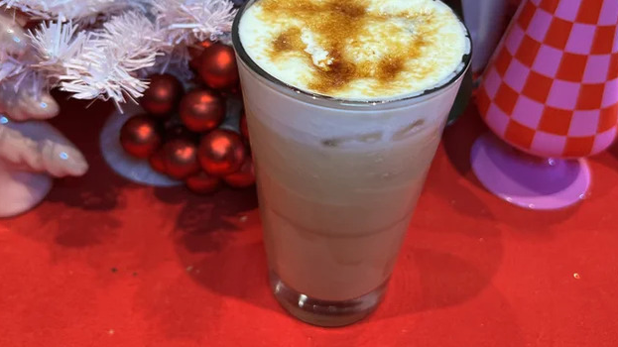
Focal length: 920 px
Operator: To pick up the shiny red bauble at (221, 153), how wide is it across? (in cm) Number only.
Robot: 2.2
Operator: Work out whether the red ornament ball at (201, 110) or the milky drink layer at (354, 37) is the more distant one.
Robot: red ornament ball
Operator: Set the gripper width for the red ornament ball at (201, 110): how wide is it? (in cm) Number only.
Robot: 2.1
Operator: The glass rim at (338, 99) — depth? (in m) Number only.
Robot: 0.323
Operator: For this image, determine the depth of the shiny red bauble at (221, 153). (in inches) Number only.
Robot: 16.8
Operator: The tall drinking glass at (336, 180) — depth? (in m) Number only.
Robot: 0.353
